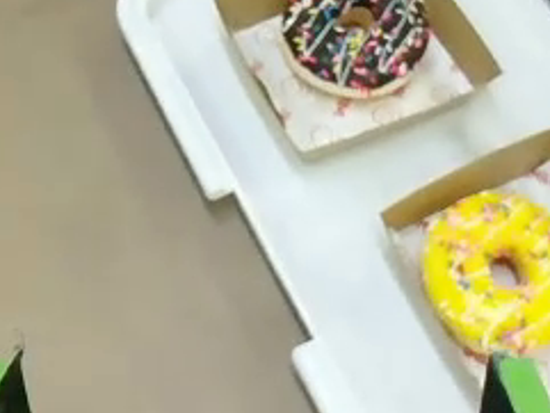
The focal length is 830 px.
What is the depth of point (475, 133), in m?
0.500
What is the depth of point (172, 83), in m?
0.502
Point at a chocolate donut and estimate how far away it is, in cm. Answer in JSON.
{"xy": [357, 26], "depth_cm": 52.5}
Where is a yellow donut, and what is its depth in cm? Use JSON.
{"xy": [494, 227], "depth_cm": 43.3}
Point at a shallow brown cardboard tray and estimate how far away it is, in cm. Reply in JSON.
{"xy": [519, 158], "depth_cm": 47.0}
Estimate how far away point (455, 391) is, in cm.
42.1
